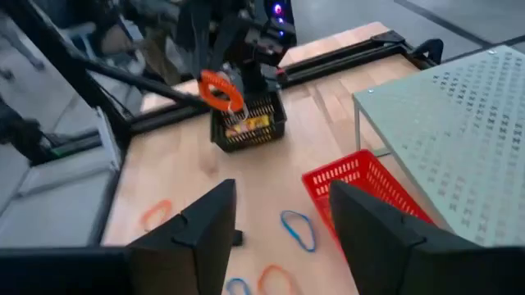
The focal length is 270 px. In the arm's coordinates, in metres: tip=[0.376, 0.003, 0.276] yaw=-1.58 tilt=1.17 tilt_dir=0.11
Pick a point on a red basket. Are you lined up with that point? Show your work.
Red basket: pixel (358, 169)
Where the gripper would land if lowered straight down: below the image
Error right in the image: about 0.075 m
Error up in the image: about 0.205 m
Image right, in the arm's axes = (cos(yaw), sin(yaw)) = (cos(-1.58), sin(-1.58)) = (-0.009, -1.000)
Image up, in the arm's axes = (-sin(yaw), cos(yaw)) = (1.000, -0.009)
Move = error right * image right + error up * image up = 0.075 * (-0.009, -1.000) + 0.205 * (1.000, -0.009) = (0.204, -0.077) m
Goal = tip + move = (0.376, 0.003) + (0.204, -0.077) = (0.580, -0.074) m
Length of the move = sqrt(0.204^2 + (-0.077)^2) = 0.218 m
Lined up (within 0.02 m)? 0.218 >= 0.02, so no
